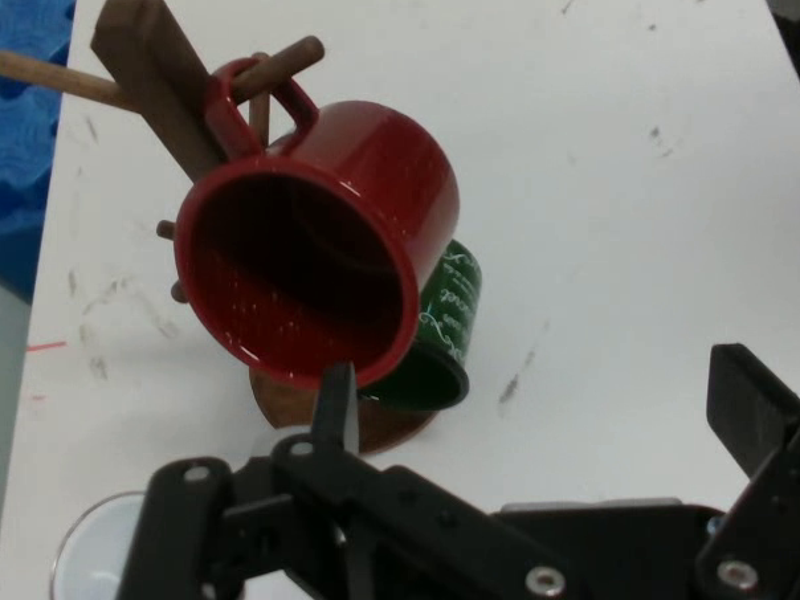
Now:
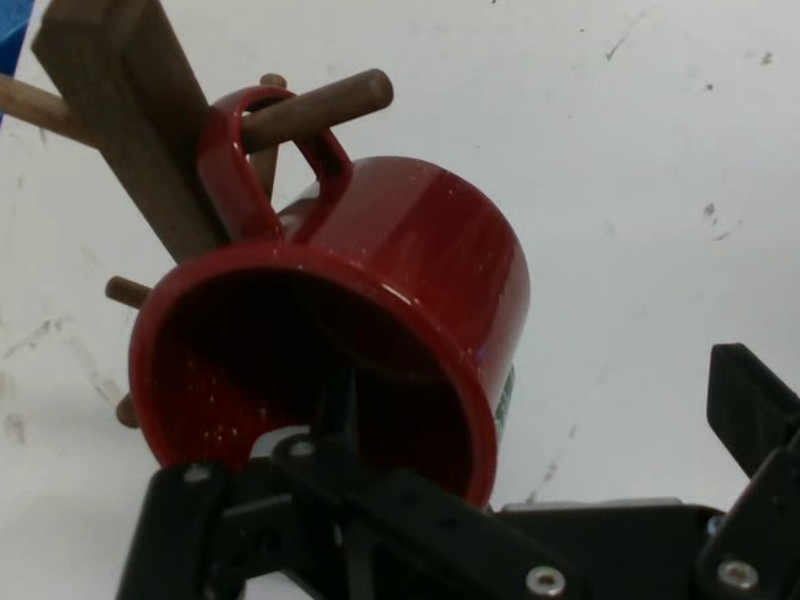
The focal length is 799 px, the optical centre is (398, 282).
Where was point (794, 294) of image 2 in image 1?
[728, 195]
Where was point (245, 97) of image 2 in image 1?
[233, 66]
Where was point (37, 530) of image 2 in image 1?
[125, 441]
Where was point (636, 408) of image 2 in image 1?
[597, 301]
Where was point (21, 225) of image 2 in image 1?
[84, 208]
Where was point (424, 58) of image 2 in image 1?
[405, 31]
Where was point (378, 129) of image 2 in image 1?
[370, 96]
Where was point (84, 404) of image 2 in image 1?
[151, 343]
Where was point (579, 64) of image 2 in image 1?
[539, 20]
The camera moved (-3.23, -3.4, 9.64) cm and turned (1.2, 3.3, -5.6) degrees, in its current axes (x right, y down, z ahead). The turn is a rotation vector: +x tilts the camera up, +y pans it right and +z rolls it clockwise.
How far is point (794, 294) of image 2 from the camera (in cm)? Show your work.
In image 1: (728, 195)
Lens distortion: small
Corrected for the turn = (728, 195) rotated by (-1.2, -3.3, 5.6) degrees = (681, 243)
Parallax in x = 681 - 794 = -113 px
Pixels from centre = 681 - 398 = 283 px
Depth = (focal length * move right - pixels from centre * move ahead) / parallax = (799 * (-3.23) - 283 * 9.64) / (-113) = (-2580.77 - 2728.12) / (-113) = -5308.89 / (-113) = 47.0 cm
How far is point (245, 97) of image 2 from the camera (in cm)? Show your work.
In image 1: (233, 66)
Lens distortion: small
Corrected for the turn = (233, 66) rotated by (-1.2, -3.3, 5.6) degrees = (207, 64)
Parallax in x = 207 - 245 = -38 px
Pixels from centre = 207 - 398 = -191 px
Depth = (focal length * move right - pixels from centre * move ahead) / parallax = (799 * (-3.23) - (-191) * 9.64) / (-38) = (-2580.77 - (-1841.24)) / (-38) = -739.53 / (-38) = 19.5 cm
